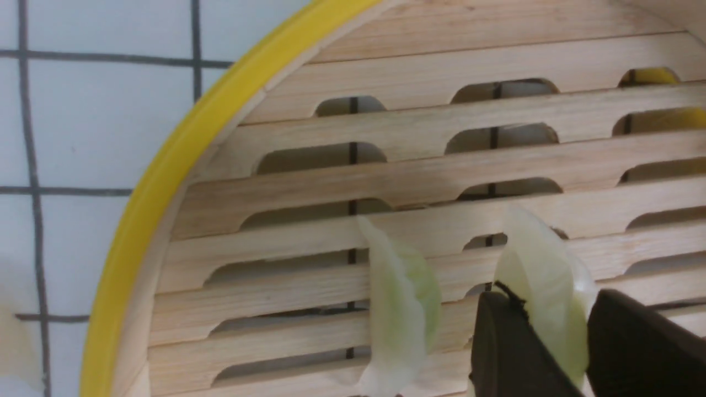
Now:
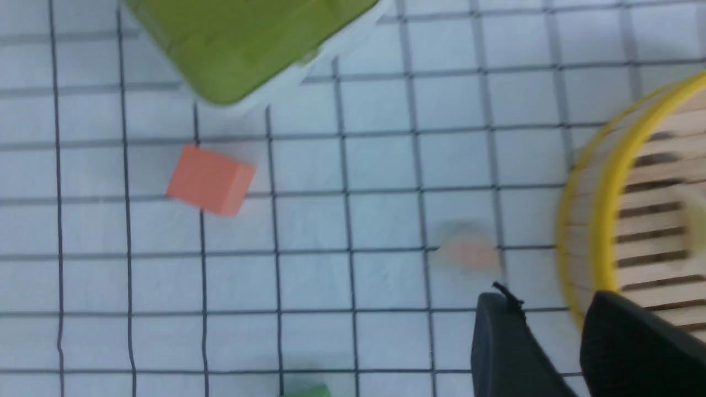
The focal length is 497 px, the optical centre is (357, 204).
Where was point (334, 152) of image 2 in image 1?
out of view
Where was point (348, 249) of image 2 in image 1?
out of view
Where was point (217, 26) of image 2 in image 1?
out of view
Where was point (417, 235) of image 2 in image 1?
out of view
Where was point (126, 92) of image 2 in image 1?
out of view
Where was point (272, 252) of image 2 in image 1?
out of view
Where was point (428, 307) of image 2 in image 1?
out of view
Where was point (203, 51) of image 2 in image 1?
out of view
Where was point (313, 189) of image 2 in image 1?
out of view
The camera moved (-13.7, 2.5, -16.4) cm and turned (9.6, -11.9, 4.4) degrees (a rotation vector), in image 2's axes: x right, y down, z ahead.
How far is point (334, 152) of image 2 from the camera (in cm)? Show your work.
Match in image 1: out of view, so can't triangulate
Estimated depth ~ 33.9 cm
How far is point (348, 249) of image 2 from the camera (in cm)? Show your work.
Match in image 1: out of view, so can't triangulate
Estimated depth ~ 33.1 cm
